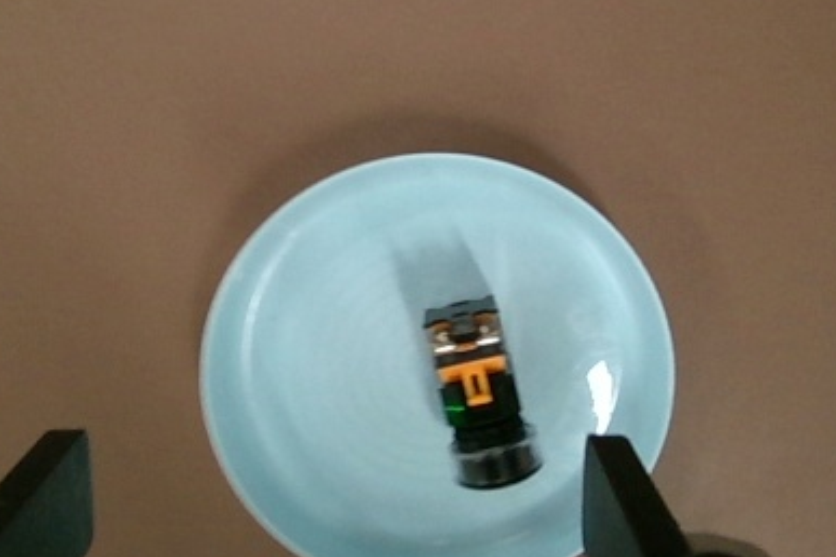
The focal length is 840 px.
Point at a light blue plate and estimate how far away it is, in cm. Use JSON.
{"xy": [331, 435], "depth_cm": 34.8}
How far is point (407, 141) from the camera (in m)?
0.333
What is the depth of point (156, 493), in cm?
35.7
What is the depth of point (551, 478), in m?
0.346
